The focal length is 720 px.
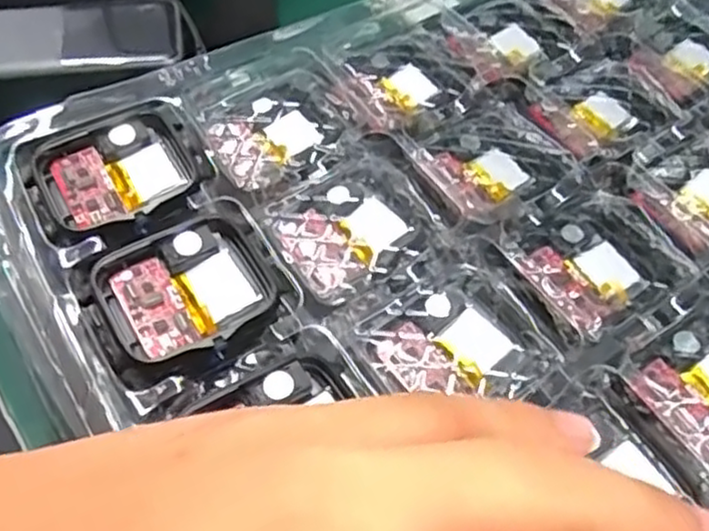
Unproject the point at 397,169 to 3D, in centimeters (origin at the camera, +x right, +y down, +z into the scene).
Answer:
(1.4, -3.2, 23.7)

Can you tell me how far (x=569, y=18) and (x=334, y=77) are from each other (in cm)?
10.4

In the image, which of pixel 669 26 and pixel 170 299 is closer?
pixel 170 299

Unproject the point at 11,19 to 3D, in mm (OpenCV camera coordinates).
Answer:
(-168, -121, 351)

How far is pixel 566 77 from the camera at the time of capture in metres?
0.27

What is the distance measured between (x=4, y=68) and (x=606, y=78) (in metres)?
0.27

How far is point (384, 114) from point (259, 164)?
49 millimetres

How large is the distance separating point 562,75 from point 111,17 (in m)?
0.22

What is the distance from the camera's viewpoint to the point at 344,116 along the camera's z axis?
248 mm

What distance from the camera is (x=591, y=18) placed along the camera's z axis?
11.75 inches

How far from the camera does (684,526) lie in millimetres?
137

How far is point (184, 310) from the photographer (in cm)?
18.9

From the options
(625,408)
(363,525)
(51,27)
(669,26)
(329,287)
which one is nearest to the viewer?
(363,525)

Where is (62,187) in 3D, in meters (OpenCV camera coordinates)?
(-0.088, -0.023, 0.215)

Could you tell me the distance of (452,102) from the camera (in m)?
0.25

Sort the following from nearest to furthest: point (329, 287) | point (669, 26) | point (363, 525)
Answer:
point (363, 525)
point (329, 287)
point (669, 26)

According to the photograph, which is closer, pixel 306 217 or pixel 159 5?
pixel 306 217

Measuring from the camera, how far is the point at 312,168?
0.768 feet

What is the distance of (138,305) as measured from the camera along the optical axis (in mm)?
190

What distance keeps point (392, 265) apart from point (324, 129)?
5.8 centimetres

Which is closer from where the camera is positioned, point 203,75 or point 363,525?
point 363,525

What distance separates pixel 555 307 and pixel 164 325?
109 mm

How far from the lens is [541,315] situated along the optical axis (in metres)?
0.21
